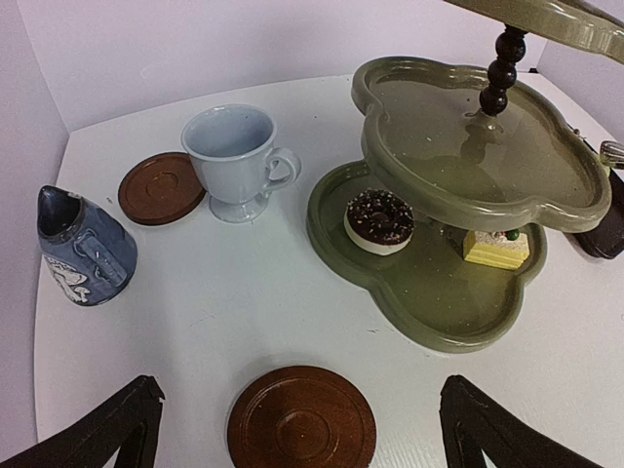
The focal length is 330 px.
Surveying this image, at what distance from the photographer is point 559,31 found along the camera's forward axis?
3.74 inches

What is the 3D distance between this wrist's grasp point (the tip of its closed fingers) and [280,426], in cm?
15.4

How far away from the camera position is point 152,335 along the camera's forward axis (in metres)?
0.261

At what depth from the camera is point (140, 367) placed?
0.242 metres

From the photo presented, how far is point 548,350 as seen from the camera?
25.2 centimetres

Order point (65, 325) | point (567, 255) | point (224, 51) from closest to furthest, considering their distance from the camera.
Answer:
point (65, 325)
point (567, 255)
point (224, 51)

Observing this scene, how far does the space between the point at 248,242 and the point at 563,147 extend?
31.9 centimetres

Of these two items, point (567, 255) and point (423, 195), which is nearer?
point (423, 195)

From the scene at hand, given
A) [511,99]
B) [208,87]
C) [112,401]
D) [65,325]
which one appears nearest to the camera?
[112,401]

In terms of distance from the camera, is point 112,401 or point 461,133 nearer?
point 112,401

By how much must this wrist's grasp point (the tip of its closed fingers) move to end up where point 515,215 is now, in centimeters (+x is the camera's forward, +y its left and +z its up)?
(7.6, -12.7, 6.0)

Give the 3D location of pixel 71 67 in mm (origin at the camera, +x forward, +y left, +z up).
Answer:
(384, 356, 248)

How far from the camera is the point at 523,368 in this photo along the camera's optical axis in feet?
0.800

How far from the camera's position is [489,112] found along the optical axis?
0.735 feet

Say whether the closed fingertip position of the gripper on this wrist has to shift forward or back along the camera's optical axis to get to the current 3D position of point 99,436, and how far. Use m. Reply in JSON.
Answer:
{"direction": "back", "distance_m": 0.035}

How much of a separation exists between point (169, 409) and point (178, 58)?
0.479m

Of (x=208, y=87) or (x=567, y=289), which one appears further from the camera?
(x=208, y=87)

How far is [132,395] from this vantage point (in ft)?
0.251

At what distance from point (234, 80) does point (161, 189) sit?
10.38 inches

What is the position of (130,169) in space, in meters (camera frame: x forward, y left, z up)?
(0.387, 0.224, 0.077)

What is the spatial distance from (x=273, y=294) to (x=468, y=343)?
0.586 feet

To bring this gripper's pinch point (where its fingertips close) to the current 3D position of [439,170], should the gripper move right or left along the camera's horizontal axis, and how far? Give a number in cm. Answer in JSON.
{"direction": "right", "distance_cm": 9.1}

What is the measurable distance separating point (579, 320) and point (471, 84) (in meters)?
0.286

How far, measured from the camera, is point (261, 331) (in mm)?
269

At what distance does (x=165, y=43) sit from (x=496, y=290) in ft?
1.796

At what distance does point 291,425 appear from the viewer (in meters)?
0.216

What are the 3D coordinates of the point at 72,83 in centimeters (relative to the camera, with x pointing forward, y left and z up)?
(40.2, 36.3, 23.0)
